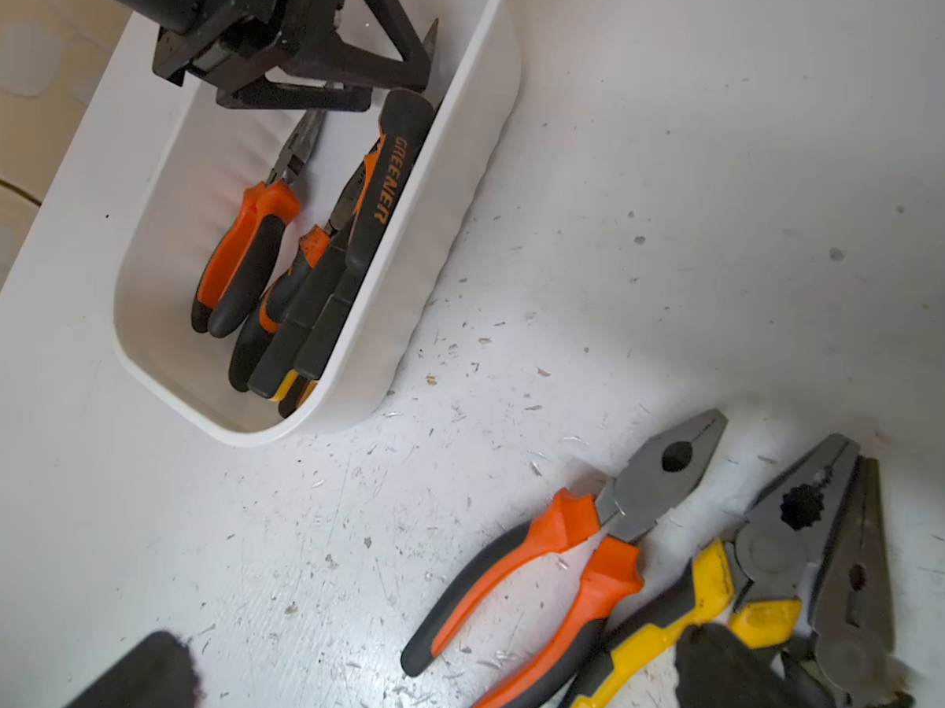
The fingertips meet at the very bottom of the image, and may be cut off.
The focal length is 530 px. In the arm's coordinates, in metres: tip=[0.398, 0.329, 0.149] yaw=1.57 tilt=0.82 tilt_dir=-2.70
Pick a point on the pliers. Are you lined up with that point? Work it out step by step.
Pliers: at (651, 485)
Spot straight below the gripper: (567, 583)
Error right in the picture ~ 0.036 m
Error up in the picture ~ 0.035 m
Picture right, in the arm's axes = (cos(yaw), sin(yaw)) = (cos(1.57), sin(1.57)) = (0.001, 1.000)
Picture up, in the arm's axes = (-sin(yaw), cos(yaw)) = (-1.000, 0.001)
Move = error right * picture right + error up * picture up = 0.036 * (0.001, 1.000) + 0.035 * (-1.000, 0.001) = (-0.035, 0.036) m
New position = tip + move = (0.398, 0.329) + (-0.035, 0.036) = (0.363, 0.365) m
Distance to move = sqrt((-0.035)**2 + 0.036**2) = 0.050 m
Lined up (within 0.02 m)? 0.050 >= 0.02, so no
